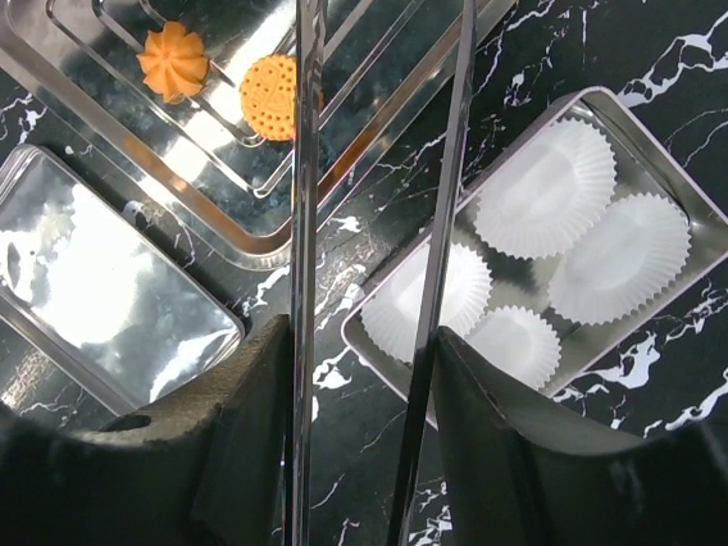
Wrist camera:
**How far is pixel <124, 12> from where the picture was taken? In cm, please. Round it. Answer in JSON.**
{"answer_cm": 30}

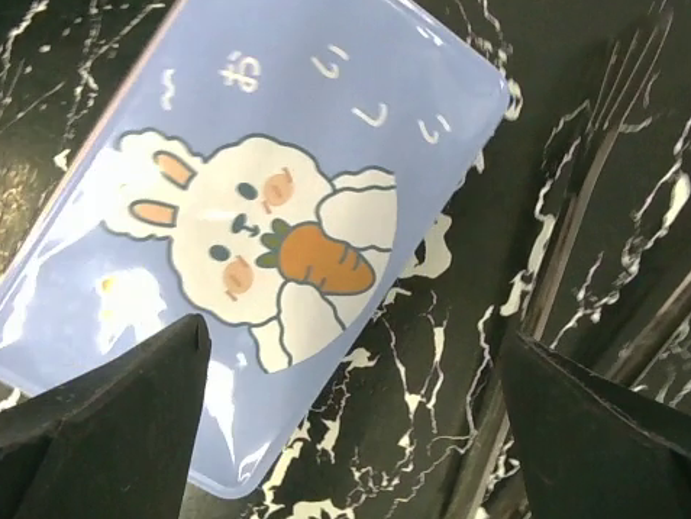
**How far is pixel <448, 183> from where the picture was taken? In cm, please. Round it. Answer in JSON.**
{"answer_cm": 21}

